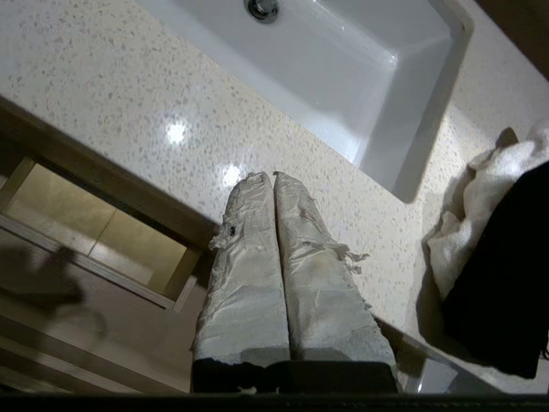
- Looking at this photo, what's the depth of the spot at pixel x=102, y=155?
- 273 mm.
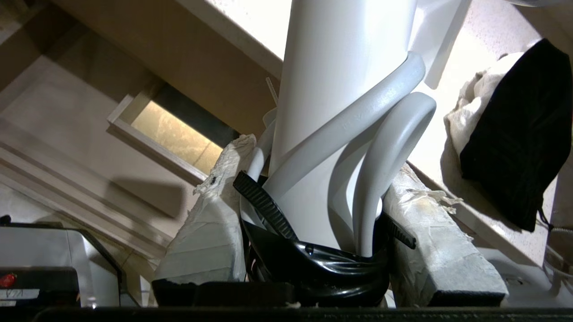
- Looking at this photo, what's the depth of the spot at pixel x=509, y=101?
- 379 mm.
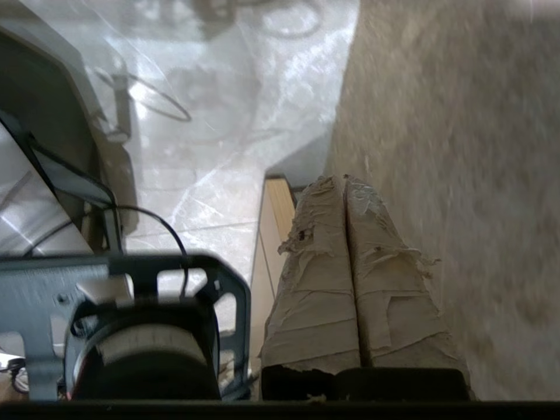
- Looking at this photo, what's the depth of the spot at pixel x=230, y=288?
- 304 mm.
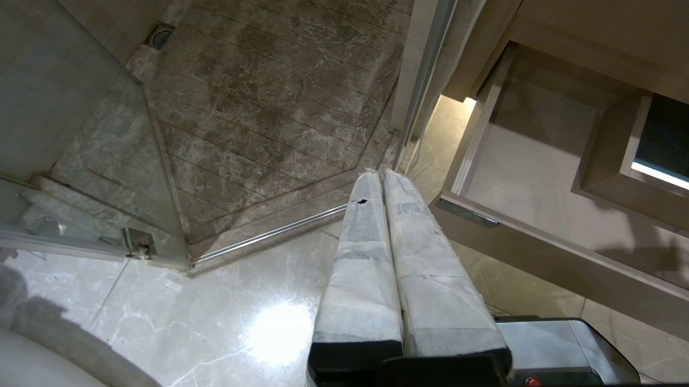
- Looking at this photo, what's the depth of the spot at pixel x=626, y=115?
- 671 mm.
